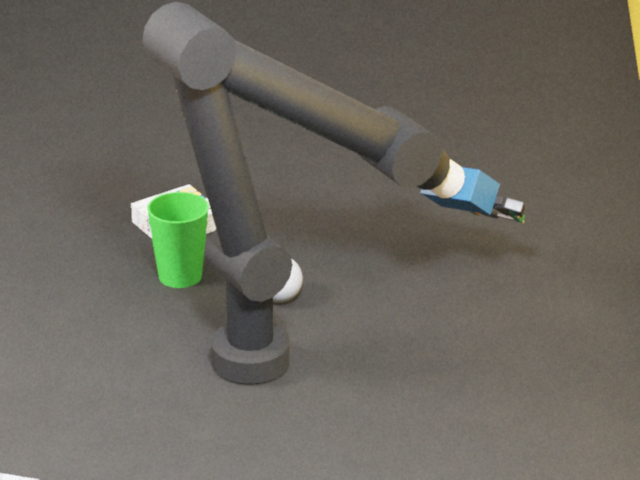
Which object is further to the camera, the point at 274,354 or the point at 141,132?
the point at 141,132

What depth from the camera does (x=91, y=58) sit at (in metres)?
3.051

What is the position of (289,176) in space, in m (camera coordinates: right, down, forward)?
(-0.039, -0.082, 2.761)

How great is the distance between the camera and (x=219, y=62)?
84.03 inches

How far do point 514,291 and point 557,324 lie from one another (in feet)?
0.273

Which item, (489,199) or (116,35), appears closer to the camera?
(489,199)

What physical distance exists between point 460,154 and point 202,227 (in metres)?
0.462

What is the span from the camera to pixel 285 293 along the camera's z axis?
2476 mm

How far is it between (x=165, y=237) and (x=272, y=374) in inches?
9.30

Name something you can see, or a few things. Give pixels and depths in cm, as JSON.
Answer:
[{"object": "cup", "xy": [178, 236], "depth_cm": 248.5}]

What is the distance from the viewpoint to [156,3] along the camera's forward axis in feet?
10.530

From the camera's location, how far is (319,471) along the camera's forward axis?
2.229m

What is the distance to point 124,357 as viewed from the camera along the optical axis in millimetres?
2407

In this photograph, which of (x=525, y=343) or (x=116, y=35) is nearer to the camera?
(x=525, y=343)

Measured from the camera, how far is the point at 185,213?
254.2cm

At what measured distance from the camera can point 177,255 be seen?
2502 millimetres

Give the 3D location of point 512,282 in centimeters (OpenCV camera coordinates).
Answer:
(22.9, 5.1, 254.4)

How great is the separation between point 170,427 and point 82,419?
9.7 cm
